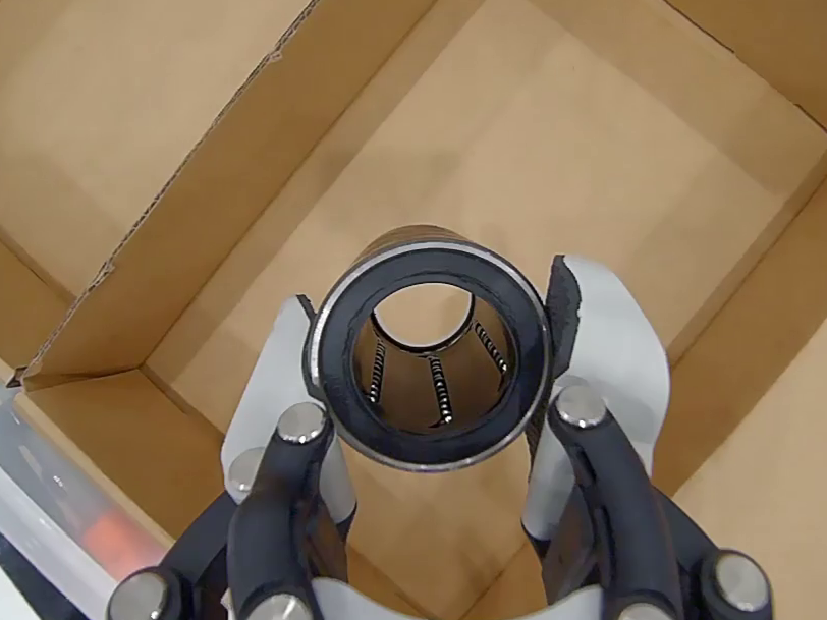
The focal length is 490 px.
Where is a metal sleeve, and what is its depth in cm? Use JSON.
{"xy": [431, 394], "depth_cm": 12.1}
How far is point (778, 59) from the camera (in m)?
0.21
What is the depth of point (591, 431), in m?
0.09
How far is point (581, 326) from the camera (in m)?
0.10
